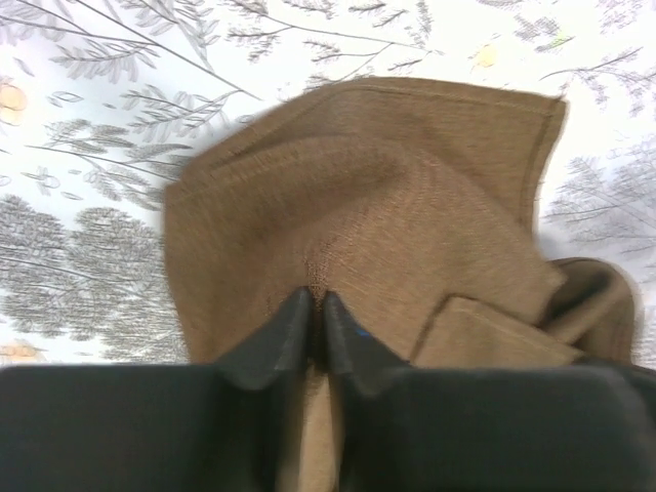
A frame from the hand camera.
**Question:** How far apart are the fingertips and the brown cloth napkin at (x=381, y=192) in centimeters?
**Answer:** 5

